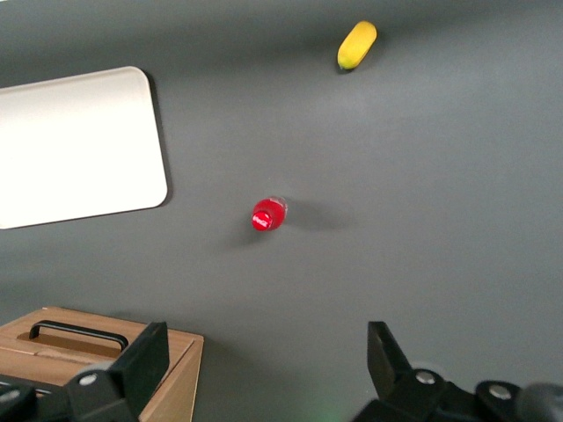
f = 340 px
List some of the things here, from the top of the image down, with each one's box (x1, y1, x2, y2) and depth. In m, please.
1. yellow plastic fruit: [337, 21, 377, 70], 0.563 m
2. white tray: [0, 67, 167, 229], 0.650 m
3. red bottle: [252, 196, 288, 231], 0.483 m
4. wooden box: [0, 308, 203, 422], 0.509 m

